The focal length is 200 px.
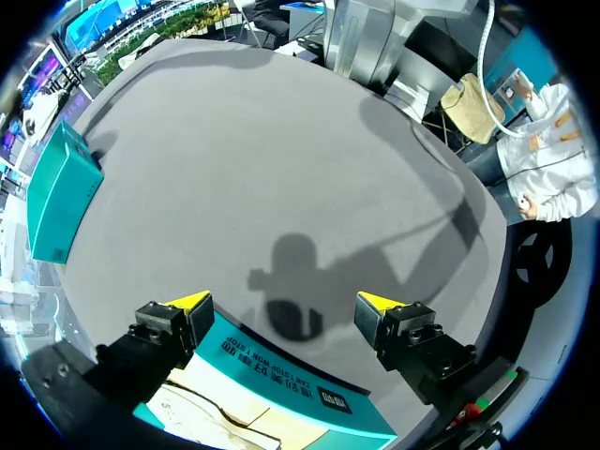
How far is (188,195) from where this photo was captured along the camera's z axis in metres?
0.326

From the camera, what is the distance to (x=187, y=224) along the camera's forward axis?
314 mm

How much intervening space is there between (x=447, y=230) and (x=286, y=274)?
1.172ft

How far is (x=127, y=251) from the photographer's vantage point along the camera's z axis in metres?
0.292

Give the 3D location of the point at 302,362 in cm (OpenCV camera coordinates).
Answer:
(1.4, 23.0, 27.3)

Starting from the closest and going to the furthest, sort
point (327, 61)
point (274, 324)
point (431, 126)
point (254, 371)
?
point (254, 371)
point (274, 324)
point (327, 61)
point (431, 126)

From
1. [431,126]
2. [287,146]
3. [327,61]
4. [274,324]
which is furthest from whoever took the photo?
[431,126]

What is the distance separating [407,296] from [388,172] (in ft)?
0.806

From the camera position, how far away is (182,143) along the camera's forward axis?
0.350 metres

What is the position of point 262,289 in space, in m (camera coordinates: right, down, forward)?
(-0.050, 0.102, 0.299)

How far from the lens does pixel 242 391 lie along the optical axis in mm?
140

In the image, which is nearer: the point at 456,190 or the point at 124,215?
the point at 124,215

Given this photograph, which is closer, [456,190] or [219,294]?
[219,294]

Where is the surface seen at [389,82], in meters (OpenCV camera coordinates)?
(0.496, -0.738, 0.742)

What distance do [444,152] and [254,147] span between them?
0.478m

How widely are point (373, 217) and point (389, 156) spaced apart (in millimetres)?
149

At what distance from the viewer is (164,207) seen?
1.043ft

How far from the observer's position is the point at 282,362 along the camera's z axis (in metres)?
0.253

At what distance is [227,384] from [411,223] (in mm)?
388

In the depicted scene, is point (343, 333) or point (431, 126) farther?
point (431, 126)

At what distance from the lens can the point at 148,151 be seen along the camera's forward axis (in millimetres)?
343

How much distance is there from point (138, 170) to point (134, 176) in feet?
0.056

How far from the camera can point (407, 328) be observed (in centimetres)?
6.5
